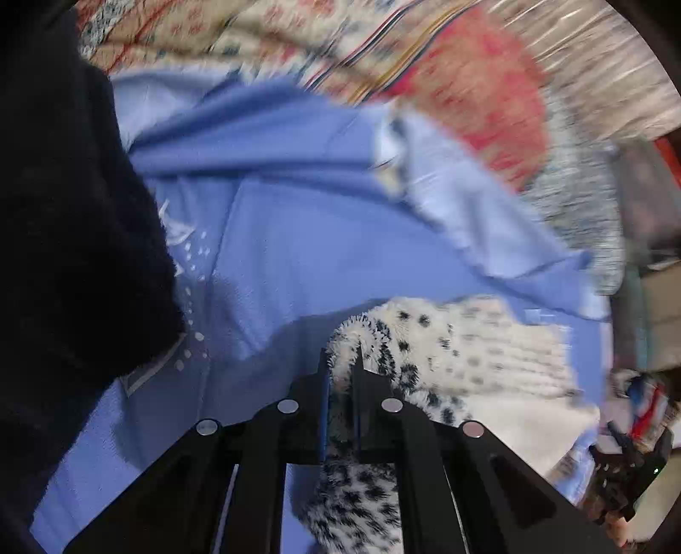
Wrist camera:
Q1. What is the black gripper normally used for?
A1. It is used to grasp and move objects.

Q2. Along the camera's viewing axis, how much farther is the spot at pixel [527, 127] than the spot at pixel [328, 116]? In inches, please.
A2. 1.8

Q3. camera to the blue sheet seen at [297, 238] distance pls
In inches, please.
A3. 7.5

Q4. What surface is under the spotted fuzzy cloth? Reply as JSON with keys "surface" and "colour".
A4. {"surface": "fabric", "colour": "blue"}

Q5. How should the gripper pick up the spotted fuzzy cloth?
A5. Pinch a fold, then lift gently.

